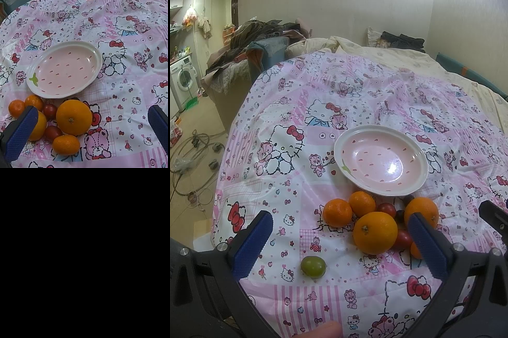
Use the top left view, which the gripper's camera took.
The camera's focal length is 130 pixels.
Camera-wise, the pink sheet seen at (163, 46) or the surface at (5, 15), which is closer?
The pink sheet seen at (163, 46)
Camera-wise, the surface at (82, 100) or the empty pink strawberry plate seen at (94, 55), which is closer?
The surface at (82, 100)
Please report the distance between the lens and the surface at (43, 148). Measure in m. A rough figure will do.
Approx. 0.22 m
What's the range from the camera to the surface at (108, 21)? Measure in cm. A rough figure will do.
Approx. 45 cm
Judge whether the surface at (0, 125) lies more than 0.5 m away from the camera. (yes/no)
No
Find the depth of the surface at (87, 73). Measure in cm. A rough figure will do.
Approx. 32 cm
